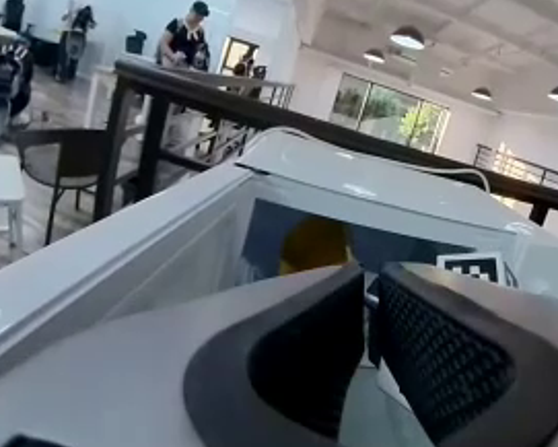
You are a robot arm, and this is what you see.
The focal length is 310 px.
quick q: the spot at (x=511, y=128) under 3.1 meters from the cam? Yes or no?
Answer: No.
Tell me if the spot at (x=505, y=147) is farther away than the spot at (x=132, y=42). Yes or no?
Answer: Yes.
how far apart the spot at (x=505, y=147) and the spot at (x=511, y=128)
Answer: 0.5 meters.
